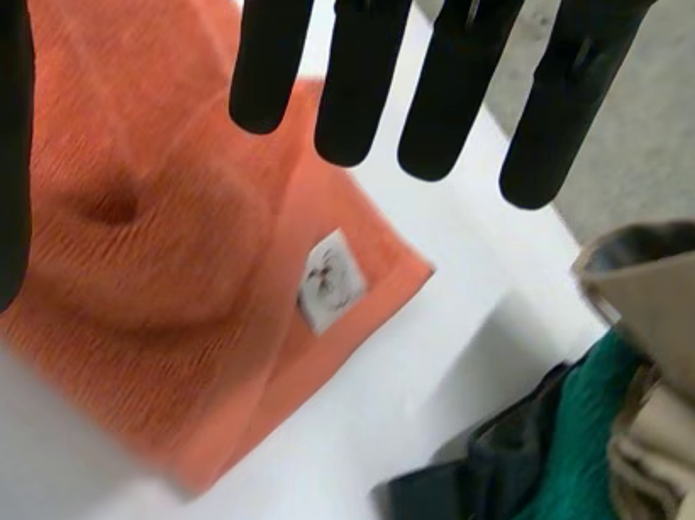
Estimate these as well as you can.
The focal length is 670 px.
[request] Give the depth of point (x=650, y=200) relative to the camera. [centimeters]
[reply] Looks like 59.8 centimeters.
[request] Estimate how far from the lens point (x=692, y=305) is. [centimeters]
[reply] About 21.6 centimeters from the camera.
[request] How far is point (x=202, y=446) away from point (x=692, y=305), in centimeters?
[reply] Best guess: 15.8 centimeters.
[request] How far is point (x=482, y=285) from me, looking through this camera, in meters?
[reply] Roughly 0.433 meters from the viewpoint.
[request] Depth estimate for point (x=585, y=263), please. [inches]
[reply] 12.8 inches, roughly.
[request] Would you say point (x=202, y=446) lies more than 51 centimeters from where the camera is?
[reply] no
